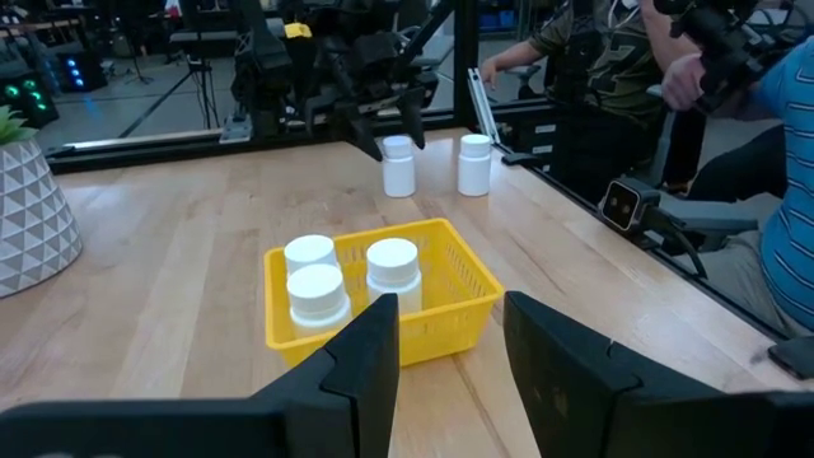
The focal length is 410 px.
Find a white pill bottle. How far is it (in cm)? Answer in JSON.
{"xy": [394, 271], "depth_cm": 26.8}
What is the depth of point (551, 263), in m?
0.386
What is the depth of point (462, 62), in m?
0.732
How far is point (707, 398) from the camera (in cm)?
4.2
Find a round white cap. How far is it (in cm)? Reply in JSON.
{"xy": [476, 144], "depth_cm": 49.8}
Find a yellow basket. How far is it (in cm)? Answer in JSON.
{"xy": [439, 331], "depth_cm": 26.8}
